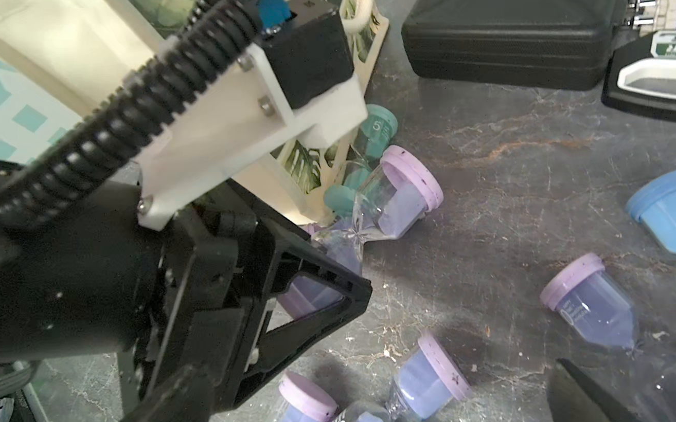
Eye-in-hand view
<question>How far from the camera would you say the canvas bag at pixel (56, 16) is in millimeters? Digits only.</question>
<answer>227</answer>
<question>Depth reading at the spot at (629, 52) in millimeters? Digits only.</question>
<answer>264</answer>
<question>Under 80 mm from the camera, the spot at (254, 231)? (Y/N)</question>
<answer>N</answer>
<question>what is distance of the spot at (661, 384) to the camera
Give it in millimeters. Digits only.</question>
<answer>173</answer>
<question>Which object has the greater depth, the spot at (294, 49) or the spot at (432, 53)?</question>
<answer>spot at (432, 53)</answer>
